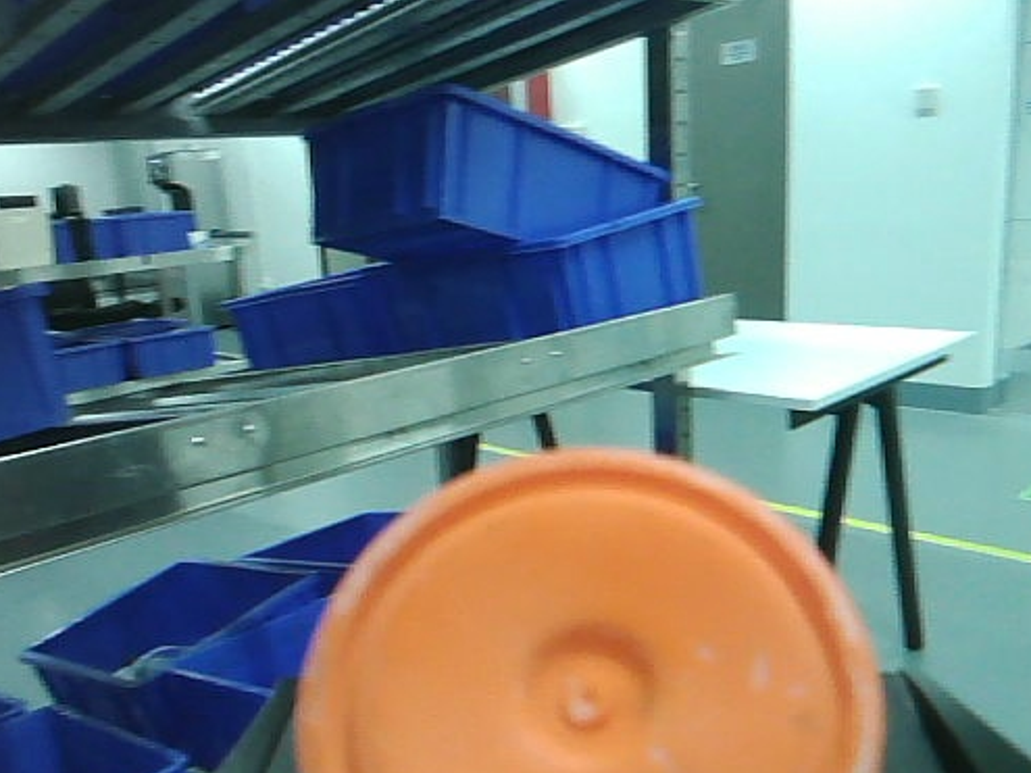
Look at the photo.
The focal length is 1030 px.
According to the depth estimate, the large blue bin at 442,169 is 1.27 meters from the camera.
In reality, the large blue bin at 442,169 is 0.20 meters wide.
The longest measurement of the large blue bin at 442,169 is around 0.45 meters.
